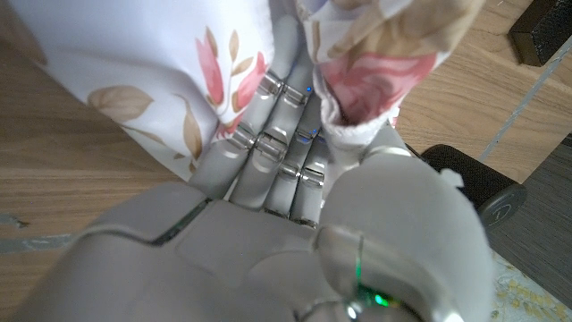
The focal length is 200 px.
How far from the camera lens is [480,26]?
0.217 meters

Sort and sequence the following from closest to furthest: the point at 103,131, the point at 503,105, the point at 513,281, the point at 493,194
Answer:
the point at 103,131, the point at 493,194, the point at 503,105, the point at 513,281

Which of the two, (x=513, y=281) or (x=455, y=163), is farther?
(x=513, y=281)

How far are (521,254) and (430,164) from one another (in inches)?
26.68

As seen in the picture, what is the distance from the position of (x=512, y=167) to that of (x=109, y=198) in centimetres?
65.3

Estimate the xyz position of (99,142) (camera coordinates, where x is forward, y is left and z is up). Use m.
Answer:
(0.169, 0.161, 0.020)

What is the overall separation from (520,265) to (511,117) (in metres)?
0.560

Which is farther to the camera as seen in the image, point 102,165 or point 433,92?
point 433,92

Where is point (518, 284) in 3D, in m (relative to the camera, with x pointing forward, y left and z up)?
(0.547, -0.632, -0.297)

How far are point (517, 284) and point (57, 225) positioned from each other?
957 millimetres

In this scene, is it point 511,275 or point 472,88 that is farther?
point 511,275

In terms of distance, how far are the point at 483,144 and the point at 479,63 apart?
15.1cm

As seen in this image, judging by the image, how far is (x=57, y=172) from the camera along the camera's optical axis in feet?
0.561

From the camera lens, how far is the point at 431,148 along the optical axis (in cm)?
28.9

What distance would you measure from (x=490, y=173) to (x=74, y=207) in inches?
17.74

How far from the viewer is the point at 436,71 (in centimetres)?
23.0

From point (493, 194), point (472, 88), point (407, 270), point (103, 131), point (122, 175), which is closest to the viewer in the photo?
point (407, 270)

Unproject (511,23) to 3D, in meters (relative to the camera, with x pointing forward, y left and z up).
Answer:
(0.225, -0.252, 0.151)

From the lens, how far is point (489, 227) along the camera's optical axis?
0.806 ft

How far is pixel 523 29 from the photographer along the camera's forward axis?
0.728 ft

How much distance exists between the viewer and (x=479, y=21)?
21.3 centimetres

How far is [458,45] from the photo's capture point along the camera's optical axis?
0.221 metres

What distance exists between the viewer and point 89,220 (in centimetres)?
20.0
